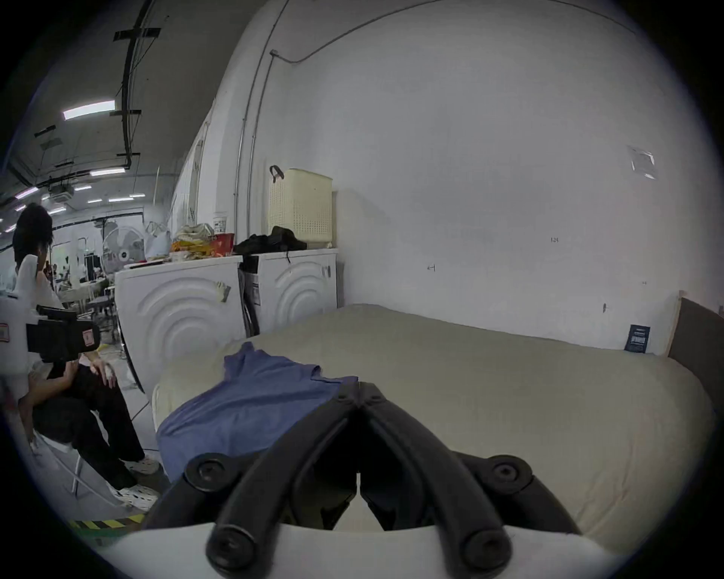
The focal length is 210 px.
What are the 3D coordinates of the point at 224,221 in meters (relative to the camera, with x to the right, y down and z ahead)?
(-0.621, -0.312, 0.809)

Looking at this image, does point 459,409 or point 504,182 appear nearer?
point 459,409

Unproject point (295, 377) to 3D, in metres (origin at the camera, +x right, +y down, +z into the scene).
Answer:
(-0.188, 0.246, 0.555)

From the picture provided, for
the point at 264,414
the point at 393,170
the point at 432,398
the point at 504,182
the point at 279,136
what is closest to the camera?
the point at 264,414

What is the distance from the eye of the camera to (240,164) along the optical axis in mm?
1426

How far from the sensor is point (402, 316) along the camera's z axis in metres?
1.133

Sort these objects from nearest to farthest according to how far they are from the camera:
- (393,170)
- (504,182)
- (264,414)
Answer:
(264,414), (504,182), (393,170)

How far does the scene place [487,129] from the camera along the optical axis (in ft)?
2.587

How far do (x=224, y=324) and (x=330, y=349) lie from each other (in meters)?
0.488

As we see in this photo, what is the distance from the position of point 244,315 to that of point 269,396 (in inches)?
22.24

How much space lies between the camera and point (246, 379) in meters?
0.520

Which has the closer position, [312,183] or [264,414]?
[264,414]

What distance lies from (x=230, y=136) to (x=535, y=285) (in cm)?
236.7

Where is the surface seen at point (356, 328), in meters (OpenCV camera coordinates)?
(-0.023, 0.171, 0.944)

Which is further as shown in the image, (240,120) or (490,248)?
(240,120)

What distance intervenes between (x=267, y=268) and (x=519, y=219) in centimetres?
122.9

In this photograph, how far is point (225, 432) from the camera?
32.7 cm

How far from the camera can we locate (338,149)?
54.01 inches

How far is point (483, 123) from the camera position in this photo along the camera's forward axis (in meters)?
0.788

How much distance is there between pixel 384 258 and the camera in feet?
4.256

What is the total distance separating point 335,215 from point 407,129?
771mm

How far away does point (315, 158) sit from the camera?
59.61 inches

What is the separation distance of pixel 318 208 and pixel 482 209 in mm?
951
